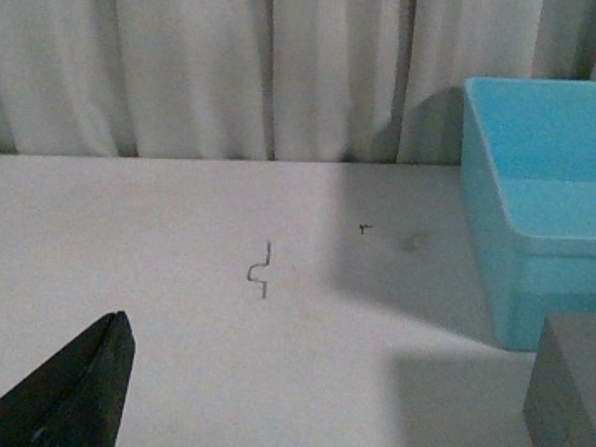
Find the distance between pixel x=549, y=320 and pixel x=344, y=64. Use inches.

about 12.3 inches

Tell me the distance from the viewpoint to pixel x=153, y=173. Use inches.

about 25.1 inches

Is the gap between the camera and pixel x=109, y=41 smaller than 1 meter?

yes

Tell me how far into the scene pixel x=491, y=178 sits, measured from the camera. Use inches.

about 17.6 inches

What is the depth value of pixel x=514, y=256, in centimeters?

about 39.5 centimeters

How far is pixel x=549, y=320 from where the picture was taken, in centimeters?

about 35.5 centimeters

